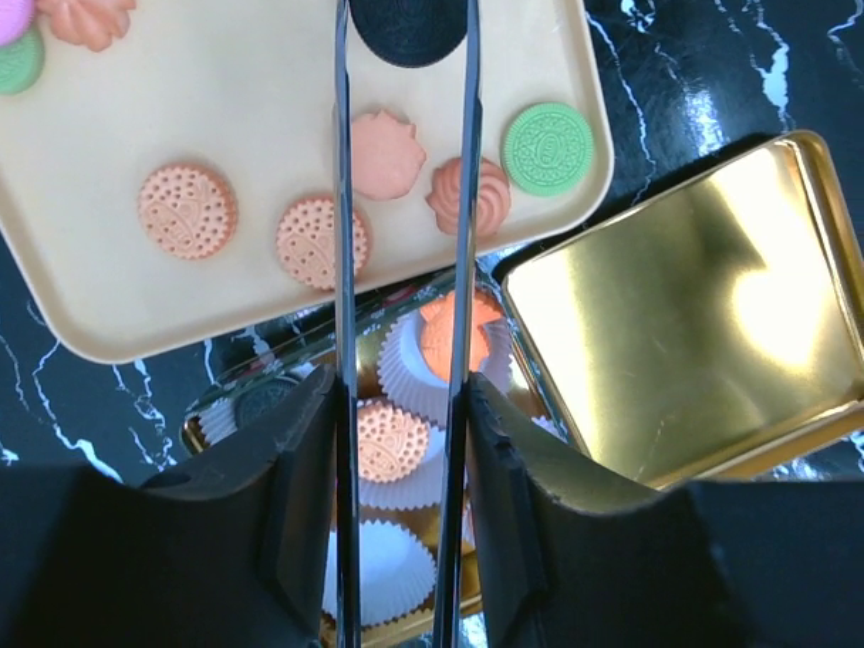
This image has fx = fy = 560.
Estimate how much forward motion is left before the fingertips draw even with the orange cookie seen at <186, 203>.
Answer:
About 0.138 meters.
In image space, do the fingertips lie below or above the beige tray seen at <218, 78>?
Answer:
Below.
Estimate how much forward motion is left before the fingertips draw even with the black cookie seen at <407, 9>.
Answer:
About 0.100 meters.
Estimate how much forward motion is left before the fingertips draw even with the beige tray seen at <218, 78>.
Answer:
About 0.181 meters.
